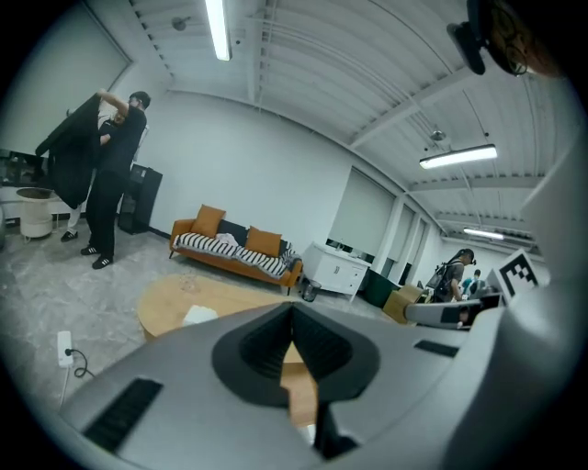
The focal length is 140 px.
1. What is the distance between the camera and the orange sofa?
1.71 metres
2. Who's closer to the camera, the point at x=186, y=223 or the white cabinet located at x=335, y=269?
The point at x=186, y=223
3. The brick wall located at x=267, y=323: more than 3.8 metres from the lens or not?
Brick wall not found
